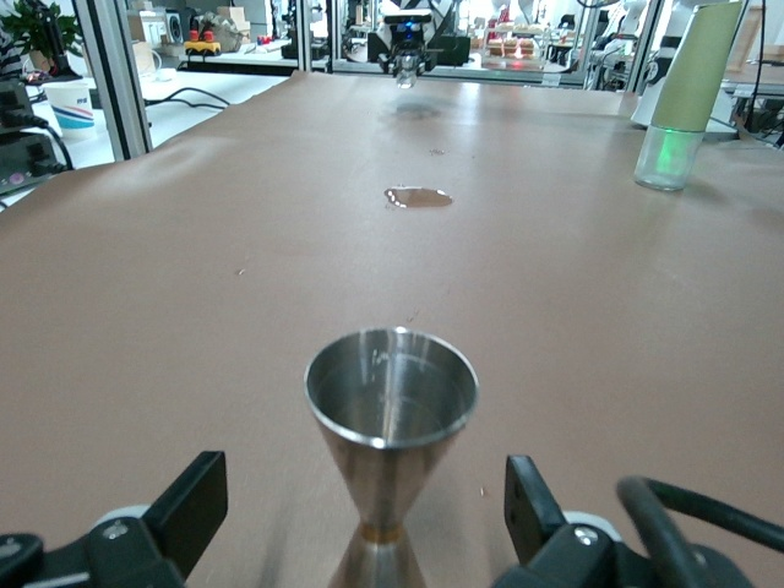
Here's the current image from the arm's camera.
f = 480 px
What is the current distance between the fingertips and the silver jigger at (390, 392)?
Around 37 mm to the silver jigger at (390, 392).
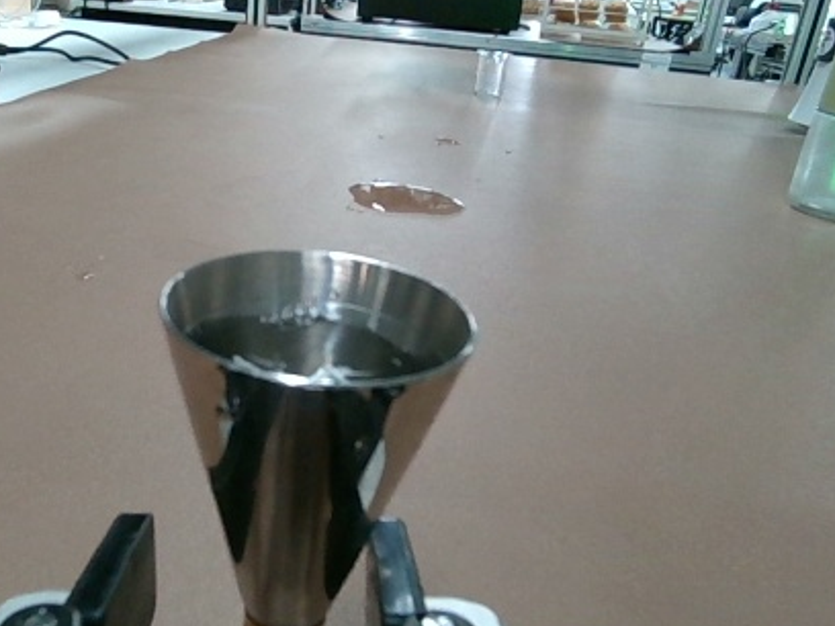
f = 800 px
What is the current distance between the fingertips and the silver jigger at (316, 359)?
Around 64 mm to the silver jigger at (316, 359).
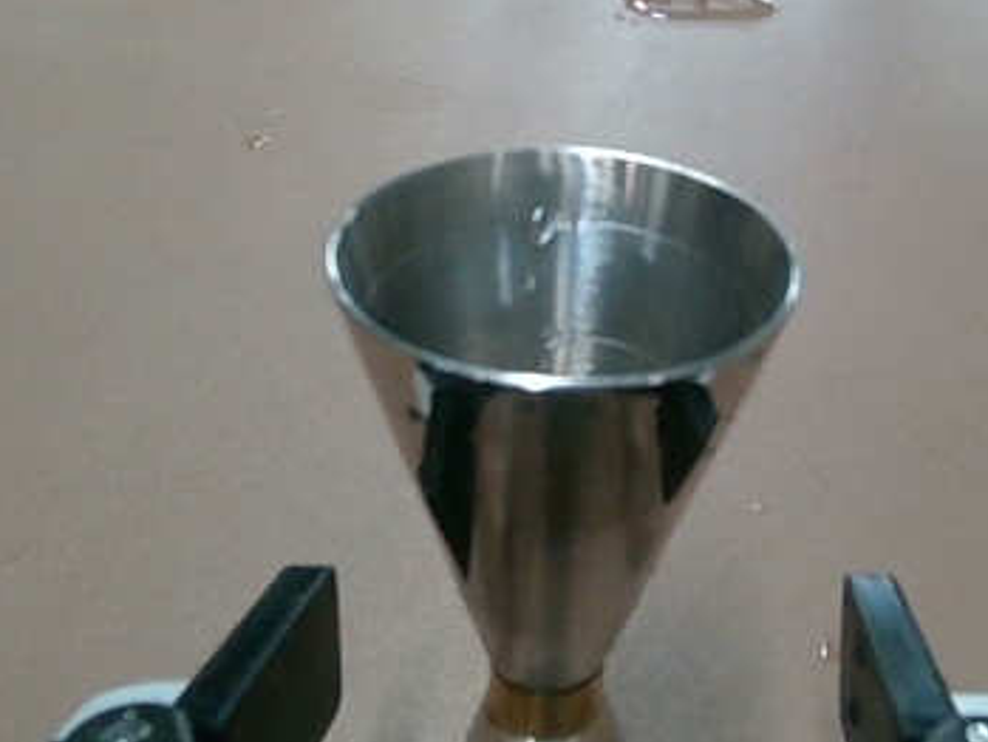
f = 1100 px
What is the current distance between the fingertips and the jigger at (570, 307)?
Around 63 mm to the jigger at (570, 307).
